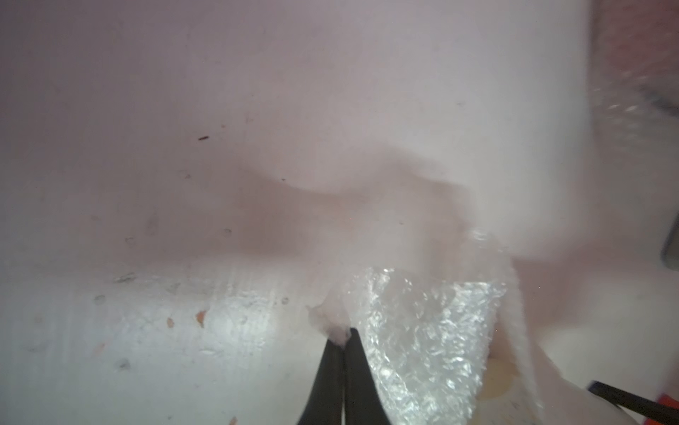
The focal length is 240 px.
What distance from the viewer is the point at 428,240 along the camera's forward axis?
0.15 metres

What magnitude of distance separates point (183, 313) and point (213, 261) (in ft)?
0.09

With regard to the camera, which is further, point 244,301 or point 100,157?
point 244,301

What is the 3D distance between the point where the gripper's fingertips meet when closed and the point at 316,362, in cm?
5.7

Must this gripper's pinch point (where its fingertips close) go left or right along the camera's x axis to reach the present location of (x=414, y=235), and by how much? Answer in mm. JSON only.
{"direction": "right", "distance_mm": 46}

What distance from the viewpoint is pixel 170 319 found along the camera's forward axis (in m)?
0.11

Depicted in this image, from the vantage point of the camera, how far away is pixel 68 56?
81mm

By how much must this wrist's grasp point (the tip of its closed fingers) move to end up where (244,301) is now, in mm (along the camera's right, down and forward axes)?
(-47, -8, 22)

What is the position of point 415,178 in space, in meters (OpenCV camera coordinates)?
(0.044, -0.017, 0.138)

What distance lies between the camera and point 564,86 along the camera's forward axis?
173 millimetres

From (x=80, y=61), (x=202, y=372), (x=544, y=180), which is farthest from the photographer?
(x=544, y=180)

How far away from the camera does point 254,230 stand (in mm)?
113

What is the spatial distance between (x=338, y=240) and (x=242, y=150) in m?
0.06

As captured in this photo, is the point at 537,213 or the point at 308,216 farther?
the point at 537,213

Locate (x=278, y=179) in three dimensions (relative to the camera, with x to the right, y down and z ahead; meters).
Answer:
(-0.029, -0.013, 0.112)

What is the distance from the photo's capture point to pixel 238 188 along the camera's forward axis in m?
0.11

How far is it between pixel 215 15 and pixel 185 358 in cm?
14.1

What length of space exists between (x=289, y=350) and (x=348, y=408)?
0.08 meters

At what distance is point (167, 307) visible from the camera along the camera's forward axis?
0.11m

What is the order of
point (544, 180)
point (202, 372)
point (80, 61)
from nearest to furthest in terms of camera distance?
point (80, 61) < point (202, 372) < point (544, 180)

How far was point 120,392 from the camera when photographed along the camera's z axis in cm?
10.5

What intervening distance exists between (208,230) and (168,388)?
0.07 m

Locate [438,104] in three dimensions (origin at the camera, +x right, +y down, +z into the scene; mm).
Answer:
(57, -56, 136)

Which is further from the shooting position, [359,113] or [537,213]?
[537,213]

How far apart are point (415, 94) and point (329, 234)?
85mm

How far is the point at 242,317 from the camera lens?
11.9cm

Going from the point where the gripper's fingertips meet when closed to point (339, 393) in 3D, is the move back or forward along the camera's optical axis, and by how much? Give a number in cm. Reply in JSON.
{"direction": "back", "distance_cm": 3.0}
